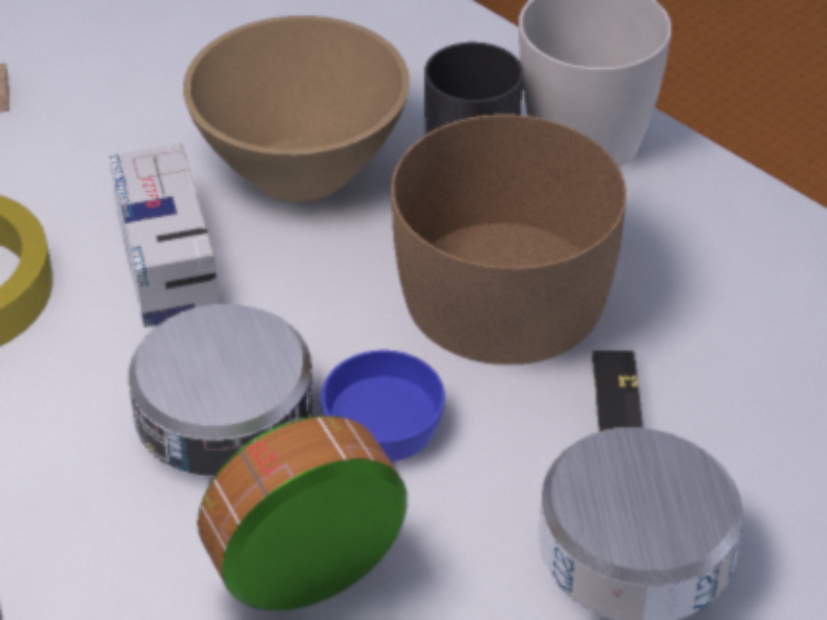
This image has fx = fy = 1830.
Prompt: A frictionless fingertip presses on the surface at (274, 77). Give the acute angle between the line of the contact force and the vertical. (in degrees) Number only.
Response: 61

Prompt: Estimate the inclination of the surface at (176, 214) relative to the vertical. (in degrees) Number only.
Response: 90

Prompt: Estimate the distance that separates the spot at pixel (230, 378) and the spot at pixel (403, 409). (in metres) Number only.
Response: 0.085

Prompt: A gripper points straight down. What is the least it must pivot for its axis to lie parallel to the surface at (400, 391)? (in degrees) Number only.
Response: 90

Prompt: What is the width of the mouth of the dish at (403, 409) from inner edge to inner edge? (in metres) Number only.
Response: 0.054

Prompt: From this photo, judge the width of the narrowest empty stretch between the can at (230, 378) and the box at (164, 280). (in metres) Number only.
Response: 0.024

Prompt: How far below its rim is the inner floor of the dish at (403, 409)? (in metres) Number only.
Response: 0.014

